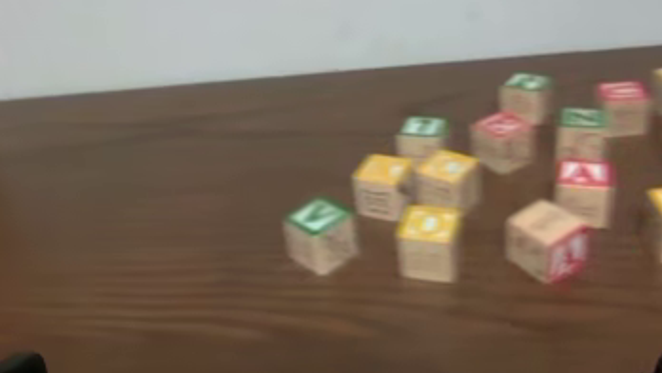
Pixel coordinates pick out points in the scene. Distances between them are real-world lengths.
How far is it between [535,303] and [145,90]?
48.1cm

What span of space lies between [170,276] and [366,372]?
0.484ft

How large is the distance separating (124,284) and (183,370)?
91 mm

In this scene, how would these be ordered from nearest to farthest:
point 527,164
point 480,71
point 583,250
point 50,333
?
point 583,250 < point 50,333 < point 527,164 < point 480,71

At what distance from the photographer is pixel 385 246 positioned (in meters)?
0.381

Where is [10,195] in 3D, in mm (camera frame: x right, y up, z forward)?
(-260, -7, 506)

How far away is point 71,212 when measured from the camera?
468 mm

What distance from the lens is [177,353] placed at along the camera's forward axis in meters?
0.332

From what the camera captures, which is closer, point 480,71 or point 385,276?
point 385,276

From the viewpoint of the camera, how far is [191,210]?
0.447 metres

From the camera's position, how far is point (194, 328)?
0.347 m

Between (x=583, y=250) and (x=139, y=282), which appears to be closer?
(x=583, y=250)

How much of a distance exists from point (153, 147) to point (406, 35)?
261 millimetres

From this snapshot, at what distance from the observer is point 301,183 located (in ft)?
1.492

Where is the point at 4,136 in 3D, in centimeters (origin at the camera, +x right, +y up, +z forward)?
(-32.0, 5.0, 60.9)

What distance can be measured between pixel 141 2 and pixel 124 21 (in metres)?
0.030

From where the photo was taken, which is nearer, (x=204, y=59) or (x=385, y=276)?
(x=385, y=276)

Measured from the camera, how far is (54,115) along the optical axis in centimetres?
63.8

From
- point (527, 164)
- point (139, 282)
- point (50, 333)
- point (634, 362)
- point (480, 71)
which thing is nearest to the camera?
point (634, 362)

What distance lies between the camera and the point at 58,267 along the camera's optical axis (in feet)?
1.353

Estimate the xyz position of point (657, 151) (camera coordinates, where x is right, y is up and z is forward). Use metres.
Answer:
(0.227, 0.025, 0.423)

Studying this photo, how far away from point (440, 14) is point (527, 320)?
1.163 feet

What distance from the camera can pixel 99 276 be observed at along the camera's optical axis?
0.397m
